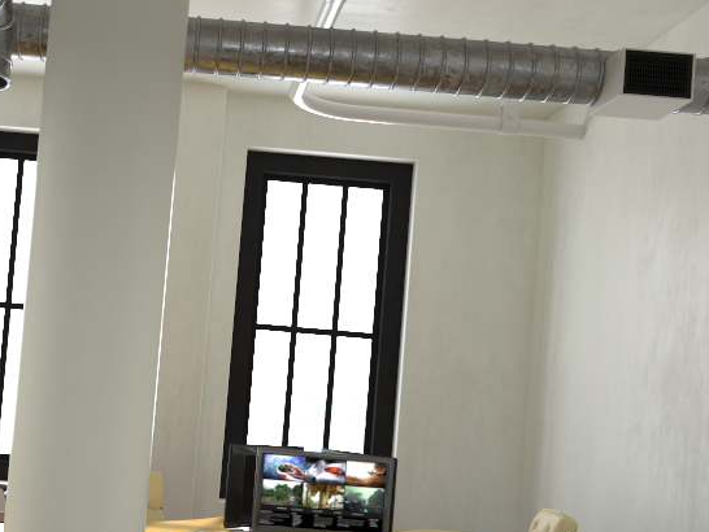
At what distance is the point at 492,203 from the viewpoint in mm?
11182

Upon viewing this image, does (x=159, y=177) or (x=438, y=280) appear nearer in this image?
(x=159, y=177)

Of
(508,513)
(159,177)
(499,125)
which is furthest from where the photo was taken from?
(508,513)

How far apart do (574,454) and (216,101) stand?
4.38 meters

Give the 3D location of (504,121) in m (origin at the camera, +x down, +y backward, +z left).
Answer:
(-1.20, -10.14, -1.22)

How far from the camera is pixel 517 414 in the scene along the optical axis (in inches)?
433

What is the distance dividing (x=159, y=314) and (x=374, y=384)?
709 centimetres

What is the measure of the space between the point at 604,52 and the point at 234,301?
4.61 m

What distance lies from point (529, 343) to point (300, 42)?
16.8ft

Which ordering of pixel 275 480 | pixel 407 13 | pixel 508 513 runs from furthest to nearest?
pixel 508 513 → pixel 407 13 → pixel 275 480

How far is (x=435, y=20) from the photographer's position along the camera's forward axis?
28.7 ft

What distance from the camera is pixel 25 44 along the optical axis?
655cm

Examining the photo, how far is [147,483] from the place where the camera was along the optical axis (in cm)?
410

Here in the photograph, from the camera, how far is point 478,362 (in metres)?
11.0

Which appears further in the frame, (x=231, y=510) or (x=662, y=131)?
(x=662, y=131)

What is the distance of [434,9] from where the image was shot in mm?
8528

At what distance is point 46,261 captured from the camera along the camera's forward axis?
400cm

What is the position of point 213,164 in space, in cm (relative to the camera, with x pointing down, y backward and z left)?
(-93, -1054, 129)

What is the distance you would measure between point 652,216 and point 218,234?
3876 millimetres

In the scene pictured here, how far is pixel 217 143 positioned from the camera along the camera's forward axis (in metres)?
10.6

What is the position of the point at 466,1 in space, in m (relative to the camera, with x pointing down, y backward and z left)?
(-1.81, -8.36, -0.74)

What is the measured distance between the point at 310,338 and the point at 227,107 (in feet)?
27.6

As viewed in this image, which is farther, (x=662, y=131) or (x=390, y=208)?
(x=390, y=208)
